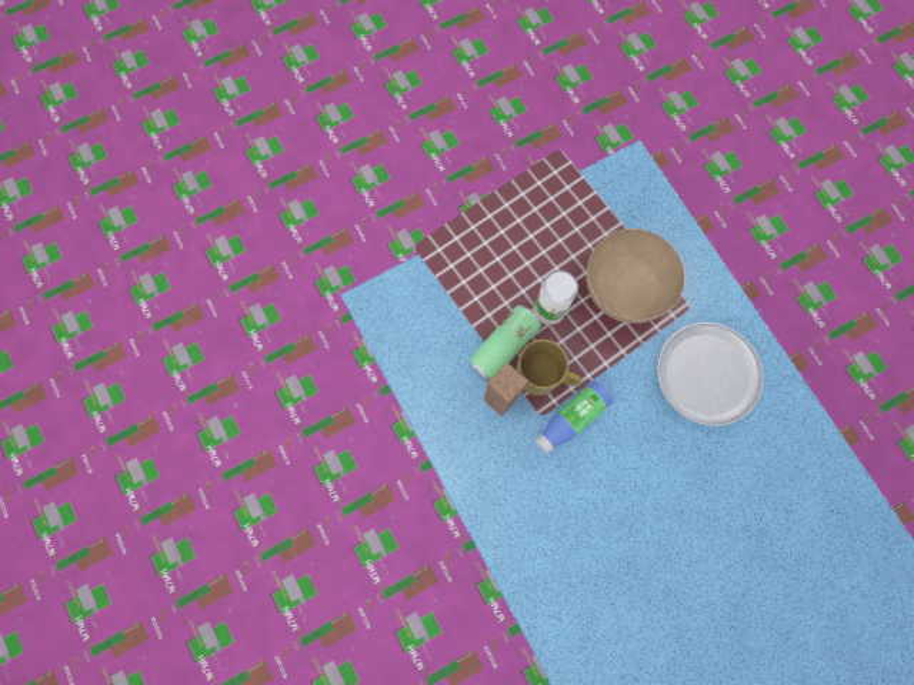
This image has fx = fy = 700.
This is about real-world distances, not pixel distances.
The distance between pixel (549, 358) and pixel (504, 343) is 3.6 inches.
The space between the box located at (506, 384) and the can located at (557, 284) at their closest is 4.8 inches.
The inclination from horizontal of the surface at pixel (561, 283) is 0 degrees.
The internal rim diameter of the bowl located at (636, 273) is 6.1 inches.
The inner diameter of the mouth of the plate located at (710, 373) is 6.7 inches.
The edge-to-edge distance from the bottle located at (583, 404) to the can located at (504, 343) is 4.3 inches.
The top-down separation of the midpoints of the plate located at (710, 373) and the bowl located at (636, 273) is 7.9 inches.
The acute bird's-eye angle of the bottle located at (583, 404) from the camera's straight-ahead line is 49 degrees.
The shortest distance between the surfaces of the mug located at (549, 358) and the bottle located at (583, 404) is 0.6 inches.
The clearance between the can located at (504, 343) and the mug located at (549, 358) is 0.3 inches.
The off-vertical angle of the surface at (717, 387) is 90 degrees.
